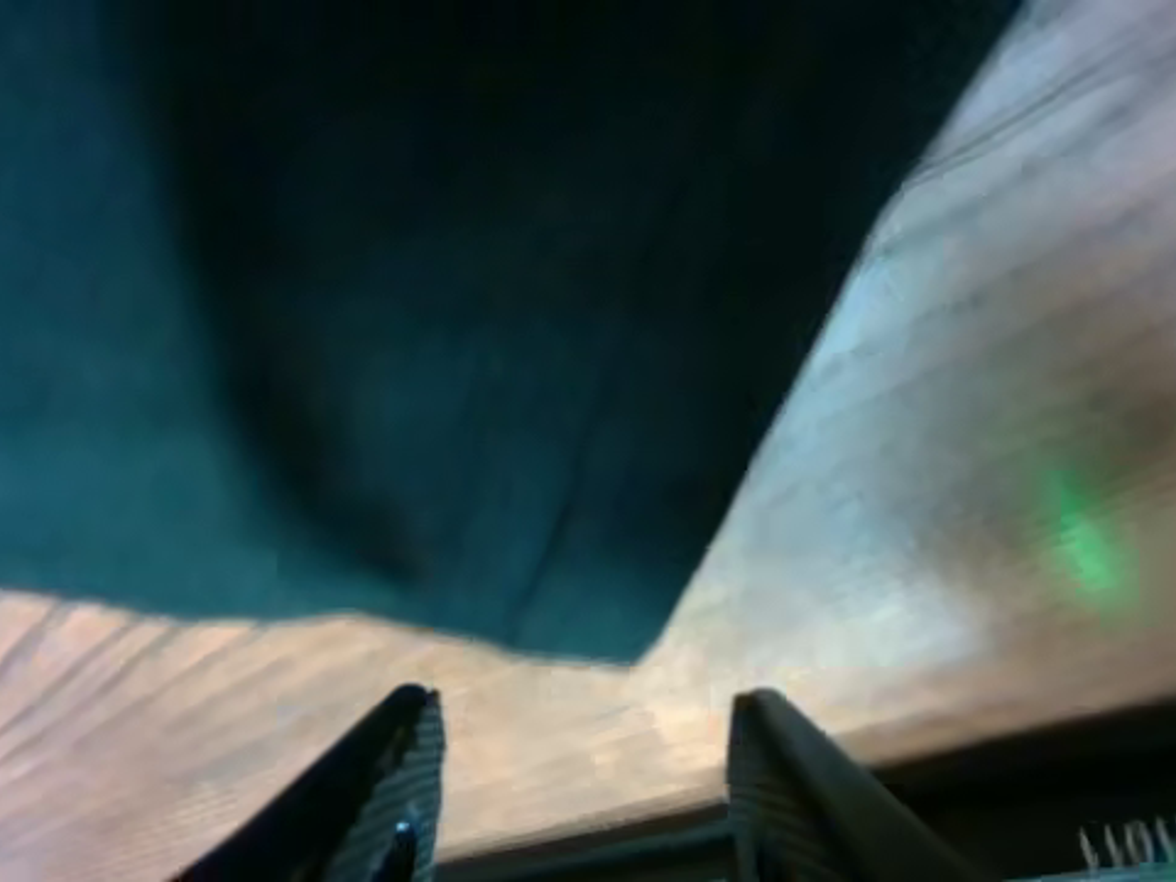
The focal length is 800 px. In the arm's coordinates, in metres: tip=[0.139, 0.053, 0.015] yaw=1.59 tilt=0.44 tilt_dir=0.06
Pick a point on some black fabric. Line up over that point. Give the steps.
Black fabric: at (322, 290)
Spot straight below the gripper: (579, 550)
Gap right in the image ≈ -0.025 m
Gap up in the image ≈ 0.043 m
Image right, in the arm's axes = (cos(yaw), sin(yaw)) = (cos(1.59), sin(1.59)) = (-0.019, 1.000)
Image up, in the arm's axes = (-sin(yaw), cos(yaw)) = (-1.000, -0.019)
Move = gap right · image right + gap up · image up = -0.025 · (-0.019, 1.000) + 0.043 · (-1.000, -0.019) = (-0.043, -0.026) m
New position = tip + move = (0.139, 0.053) + (-0.043, -0.026) = (0.096, 0.027) m
Distance to move = √((-0.043)² + (-0.026)²) = 0.050 m
Lined up already (within 0.02 m)? 0.050 ≥ 0.02, so no
